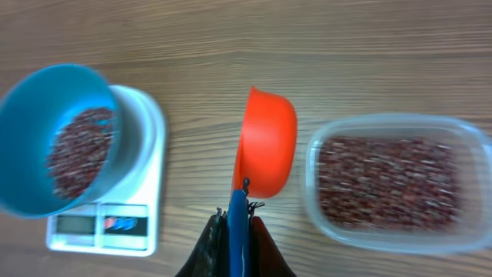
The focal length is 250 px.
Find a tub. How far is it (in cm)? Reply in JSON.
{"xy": [384, 121], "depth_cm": 23.5}
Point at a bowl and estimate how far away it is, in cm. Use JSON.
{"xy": [22, 115], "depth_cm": 30.0}
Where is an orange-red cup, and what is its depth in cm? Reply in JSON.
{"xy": [267, 142], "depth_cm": 12.6}
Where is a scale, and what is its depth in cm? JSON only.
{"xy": [142, 146], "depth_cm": 31.0}
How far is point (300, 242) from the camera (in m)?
0.29
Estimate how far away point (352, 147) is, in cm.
26.1
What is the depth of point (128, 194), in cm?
31.6
